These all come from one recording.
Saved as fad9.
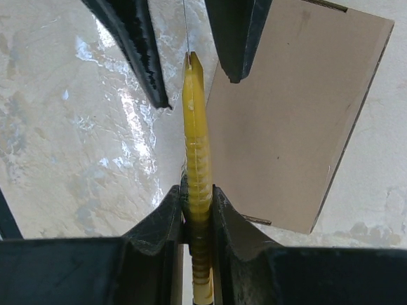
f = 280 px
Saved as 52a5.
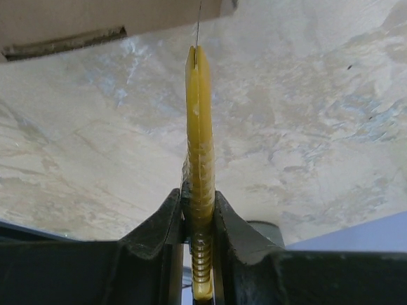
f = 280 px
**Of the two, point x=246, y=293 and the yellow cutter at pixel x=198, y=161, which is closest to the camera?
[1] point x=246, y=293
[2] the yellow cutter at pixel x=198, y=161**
1

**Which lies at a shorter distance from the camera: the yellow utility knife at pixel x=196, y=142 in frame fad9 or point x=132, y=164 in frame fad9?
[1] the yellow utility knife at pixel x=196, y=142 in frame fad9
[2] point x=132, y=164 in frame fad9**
1

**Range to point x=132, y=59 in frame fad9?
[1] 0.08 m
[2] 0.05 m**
1

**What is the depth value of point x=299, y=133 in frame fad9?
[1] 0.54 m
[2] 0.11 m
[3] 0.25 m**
3

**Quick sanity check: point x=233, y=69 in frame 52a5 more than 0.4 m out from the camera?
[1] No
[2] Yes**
1

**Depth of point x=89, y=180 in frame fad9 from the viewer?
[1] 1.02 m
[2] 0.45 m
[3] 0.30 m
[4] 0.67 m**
3

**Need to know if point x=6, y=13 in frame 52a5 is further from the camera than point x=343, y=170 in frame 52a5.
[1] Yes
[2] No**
2

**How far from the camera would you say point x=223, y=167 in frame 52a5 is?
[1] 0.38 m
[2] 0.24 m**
2

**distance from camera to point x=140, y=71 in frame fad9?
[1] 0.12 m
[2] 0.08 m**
2

